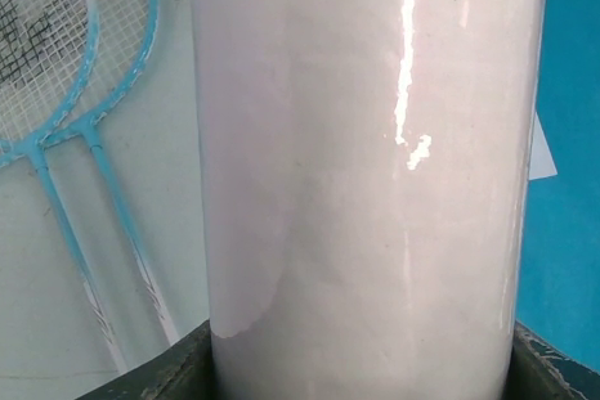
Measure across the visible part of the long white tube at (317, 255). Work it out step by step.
Real span ≈ 5.6 cm
Endpoints: (207, 255), (518, 255)
Span in the image = 518 − 207 = 311 px
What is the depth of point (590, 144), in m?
0.326
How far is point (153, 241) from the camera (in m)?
0.380
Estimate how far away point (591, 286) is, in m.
0.303
